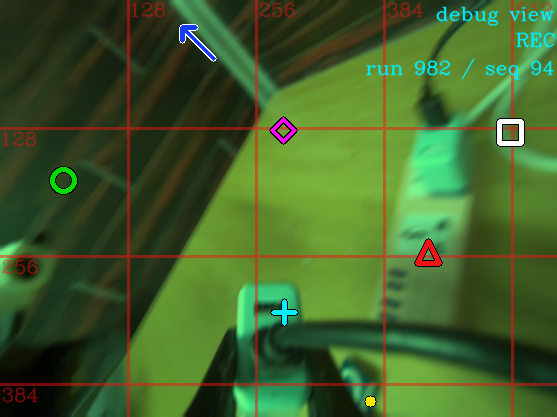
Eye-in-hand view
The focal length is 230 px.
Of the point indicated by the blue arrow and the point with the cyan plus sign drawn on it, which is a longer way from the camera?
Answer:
The point indicated by the blue arrow
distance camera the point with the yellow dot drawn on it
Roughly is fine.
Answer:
18 centimetres
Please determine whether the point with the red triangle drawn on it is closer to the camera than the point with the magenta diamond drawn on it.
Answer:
Yes
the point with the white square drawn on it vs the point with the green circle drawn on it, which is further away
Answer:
The point with the green circle drawn on it
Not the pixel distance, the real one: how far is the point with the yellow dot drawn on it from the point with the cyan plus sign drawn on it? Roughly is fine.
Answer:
15 centimetres
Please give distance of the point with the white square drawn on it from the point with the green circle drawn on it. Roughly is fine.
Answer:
69 centimetres
